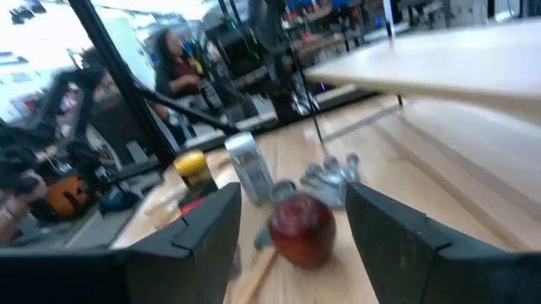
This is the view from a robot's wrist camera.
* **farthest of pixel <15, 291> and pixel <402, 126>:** Pixel <402, 126>.
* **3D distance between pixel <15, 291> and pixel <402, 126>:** 0.551 m.
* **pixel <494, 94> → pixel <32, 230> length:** 3.517 m.
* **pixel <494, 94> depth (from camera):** 0.193 m.
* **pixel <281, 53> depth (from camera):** 0.493 m.
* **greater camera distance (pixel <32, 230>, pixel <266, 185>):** Pixel <32, 230>.
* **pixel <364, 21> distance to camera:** 3.814 m.
